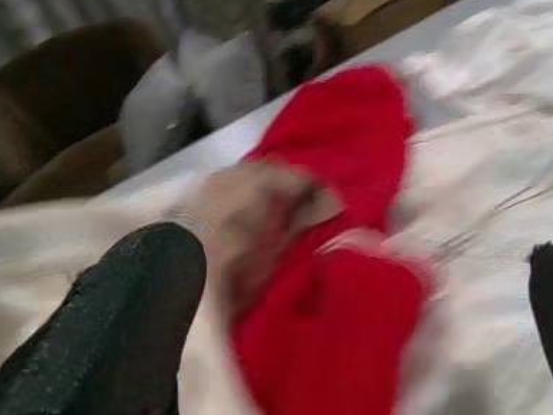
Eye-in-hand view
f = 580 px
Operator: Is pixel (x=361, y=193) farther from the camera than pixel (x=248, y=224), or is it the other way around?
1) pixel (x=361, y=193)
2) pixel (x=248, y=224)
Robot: 1
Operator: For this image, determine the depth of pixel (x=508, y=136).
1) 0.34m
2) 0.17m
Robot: 1
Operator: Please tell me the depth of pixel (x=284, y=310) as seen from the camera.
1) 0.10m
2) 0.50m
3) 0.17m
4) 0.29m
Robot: 3
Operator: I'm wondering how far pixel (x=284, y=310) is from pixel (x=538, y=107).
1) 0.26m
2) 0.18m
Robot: 1
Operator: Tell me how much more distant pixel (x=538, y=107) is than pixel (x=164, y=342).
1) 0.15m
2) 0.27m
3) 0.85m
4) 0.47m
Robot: 2
